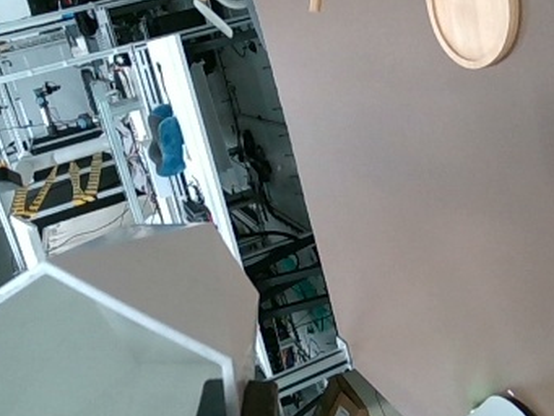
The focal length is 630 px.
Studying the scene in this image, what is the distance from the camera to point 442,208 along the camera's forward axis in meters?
0.888

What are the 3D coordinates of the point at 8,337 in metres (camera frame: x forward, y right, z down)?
(0.157, -0.067, 0.032)

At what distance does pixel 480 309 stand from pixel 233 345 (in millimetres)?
804

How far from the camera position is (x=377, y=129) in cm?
100.0

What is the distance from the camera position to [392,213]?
1055 millimetres

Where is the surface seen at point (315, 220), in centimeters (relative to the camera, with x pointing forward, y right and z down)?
(145.8, 9.0, 2.7)

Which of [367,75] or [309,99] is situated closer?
[367,75]

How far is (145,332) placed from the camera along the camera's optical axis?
19.9 centimetres

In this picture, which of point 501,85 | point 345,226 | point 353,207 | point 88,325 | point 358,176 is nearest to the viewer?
point 88,325

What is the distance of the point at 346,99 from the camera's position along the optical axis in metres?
1.073

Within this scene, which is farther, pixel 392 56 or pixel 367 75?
pixel 367 75

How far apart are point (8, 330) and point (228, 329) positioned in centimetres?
5.5

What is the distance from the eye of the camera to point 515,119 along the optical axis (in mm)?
673

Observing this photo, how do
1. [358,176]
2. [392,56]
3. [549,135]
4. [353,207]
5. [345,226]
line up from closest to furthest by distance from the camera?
[549,135] < [392,56] < [358,176] < [353,207] < [345,226]

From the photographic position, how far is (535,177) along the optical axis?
26.67 inches

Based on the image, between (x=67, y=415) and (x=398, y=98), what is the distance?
0.794 metres

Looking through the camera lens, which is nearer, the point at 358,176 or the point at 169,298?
the point at 169,298

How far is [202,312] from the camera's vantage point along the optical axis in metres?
0.152

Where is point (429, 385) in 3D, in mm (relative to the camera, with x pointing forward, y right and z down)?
(1158, 280, 325)

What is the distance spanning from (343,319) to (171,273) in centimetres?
140.4

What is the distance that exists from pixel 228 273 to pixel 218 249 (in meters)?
0.012

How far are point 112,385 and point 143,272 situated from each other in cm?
5.2

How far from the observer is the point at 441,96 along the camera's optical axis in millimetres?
796
